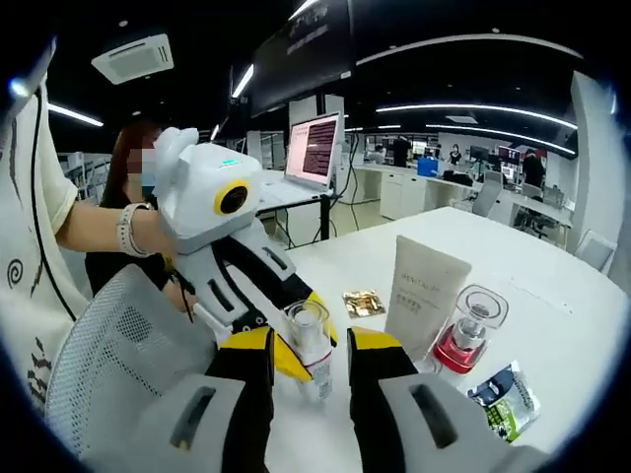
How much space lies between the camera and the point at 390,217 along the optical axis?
282.7cm

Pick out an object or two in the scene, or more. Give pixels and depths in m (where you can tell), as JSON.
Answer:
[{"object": "bottle", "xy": [309, 347], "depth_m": 0.127}, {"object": "foil packet", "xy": [507, 397]}]

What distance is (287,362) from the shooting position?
0.400ft

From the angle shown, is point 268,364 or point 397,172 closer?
point 268,364

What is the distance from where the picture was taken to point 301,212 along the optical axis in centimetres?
210.0

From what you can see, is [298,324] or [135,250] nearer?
[298,324]

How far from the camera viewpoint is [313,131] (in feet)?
2.080

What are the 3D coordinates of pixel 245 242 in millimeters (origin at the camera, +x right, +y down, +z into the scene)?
(-55, 5, 165)

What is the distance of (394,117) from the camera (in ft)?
14.805

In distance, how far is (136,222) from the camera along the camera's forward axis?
0.150 metres

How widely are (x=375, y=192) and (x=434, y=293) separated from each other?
12.673ft

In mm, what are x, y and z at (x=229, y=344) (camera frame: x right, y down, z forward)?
(-40, 52, 85)

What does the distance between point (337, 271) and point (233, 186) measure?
362mm

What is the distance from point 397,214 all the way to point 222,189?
2.871 metres

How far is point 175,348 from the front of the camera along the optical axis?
194 millimetres

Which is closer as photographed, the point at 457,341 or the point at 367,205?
the point at 457,341

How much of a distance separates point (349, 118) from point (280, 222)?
155.48 inches

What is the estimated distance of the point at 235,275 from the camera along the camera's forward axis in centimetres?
43.9
